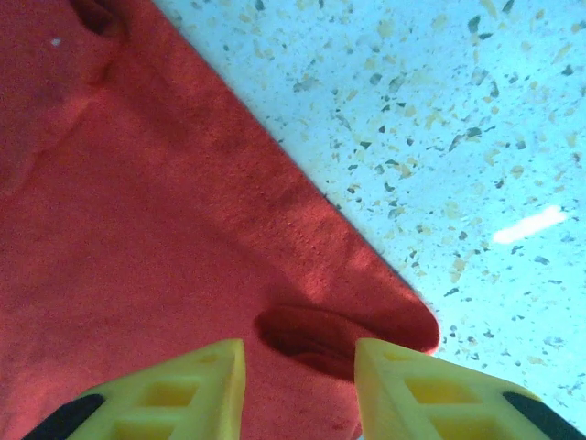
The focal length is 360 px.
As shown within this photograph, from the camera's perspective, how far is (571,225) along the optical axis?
9.1cm

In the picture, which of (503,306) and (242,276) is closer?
(503,306)

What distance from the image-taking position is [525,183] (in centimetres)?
9.0

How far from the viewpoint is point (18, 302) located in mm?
165

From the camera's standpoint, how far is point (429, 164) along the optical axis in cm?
9.5

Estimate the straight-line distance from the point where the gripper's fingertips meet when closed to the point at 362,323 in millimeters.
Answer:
32

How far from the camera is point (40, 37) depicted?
11.1cm

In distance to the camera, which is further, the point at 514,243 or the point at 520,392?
the point at 514,243

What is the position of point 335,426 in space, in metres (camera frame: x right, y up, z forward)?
(0.015, -0.076, 0.134)

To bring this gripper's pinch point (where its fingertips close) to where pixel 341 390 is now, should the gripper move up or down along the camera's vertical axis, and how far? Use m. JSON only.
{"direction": "down", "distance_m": 0.024}

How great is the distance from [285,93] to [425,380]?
0.257 feet

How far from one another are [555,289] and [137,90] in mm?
134

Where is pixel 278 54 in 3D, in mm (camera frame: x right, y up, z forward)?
(-4, 45, 96)

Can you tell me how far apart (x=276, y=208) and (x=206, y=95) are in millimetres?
39

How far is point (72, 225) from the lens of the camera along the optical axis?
0.450ft

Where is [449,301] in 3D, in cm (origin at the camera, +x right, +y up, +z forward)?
(4.7, -2.3, 10.7)

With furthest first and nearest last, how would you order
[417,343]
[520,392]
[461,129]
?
[417,343] → [461,129] → [520,392]

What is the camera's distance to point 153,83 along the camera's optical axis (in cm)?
10.7

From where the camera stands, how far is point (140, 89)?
10.8 centimetres

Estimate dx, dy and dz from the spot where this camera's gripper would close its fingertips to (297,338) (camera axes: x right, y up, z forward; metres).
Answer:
(0.000, -0.005, 0.032)

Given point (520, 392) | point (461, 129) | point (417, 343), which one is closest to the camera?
point (520, 392)

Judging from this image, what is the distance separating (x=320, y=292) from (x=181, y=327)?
0.200ft

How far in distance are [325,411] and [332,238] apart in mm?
69

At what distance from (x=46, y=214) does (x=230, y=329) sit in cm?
8.5

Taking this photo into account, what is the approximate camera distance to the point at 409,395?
0.063 meters

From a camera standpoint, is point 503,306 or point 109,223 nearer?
point 503,306

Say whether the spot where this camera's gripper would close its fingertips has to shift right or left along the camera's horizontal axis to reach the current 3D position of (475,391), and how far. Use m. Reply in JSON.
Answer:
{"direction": "right", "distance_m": 0.031}
